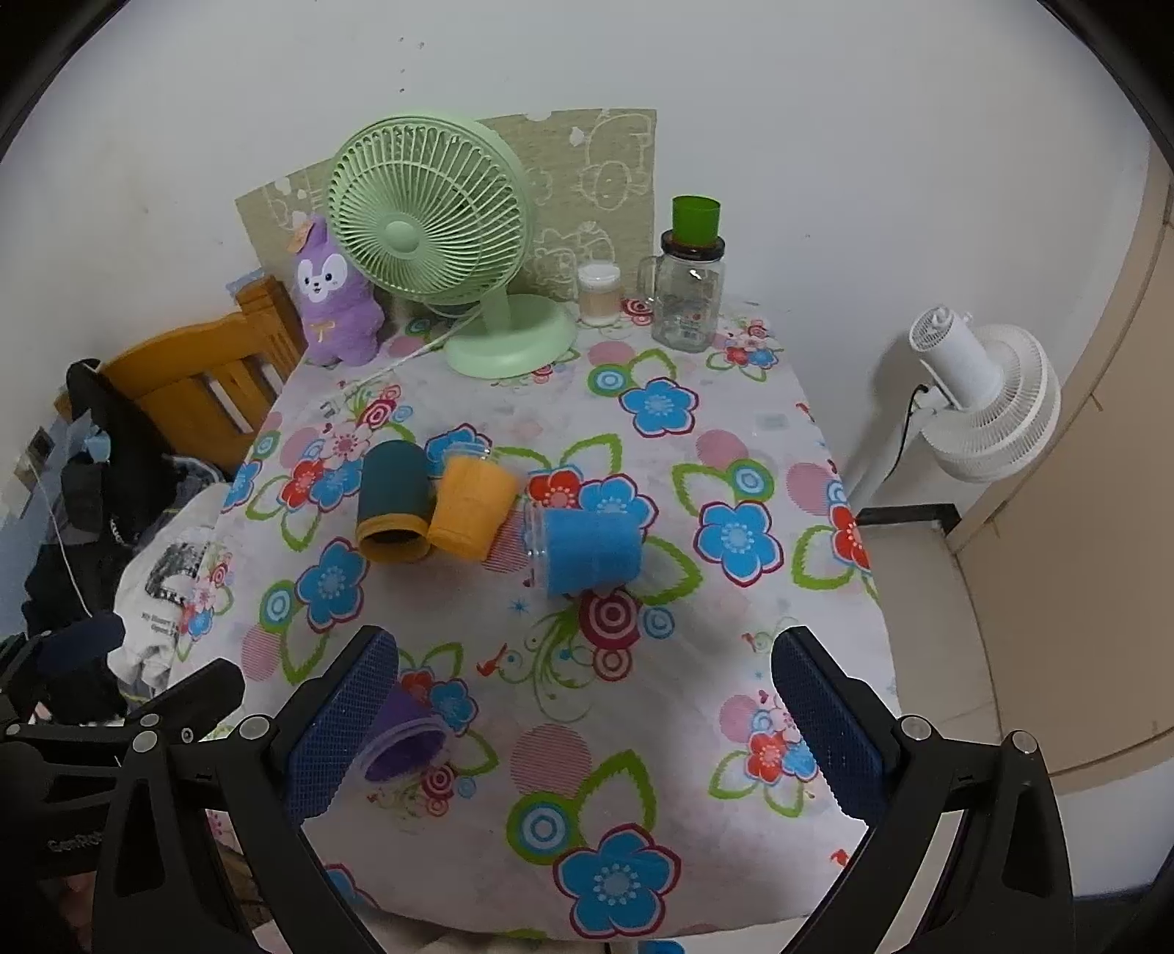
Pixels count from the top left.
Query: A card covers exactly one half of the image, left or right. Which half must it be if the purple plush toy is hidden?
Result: left
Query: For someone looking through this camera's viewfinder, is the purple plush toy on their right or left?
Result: left
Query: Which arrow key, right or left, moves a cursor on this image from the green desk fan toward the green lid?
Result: right
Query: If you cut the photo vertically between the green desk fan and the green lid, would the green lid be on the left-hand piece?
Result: no
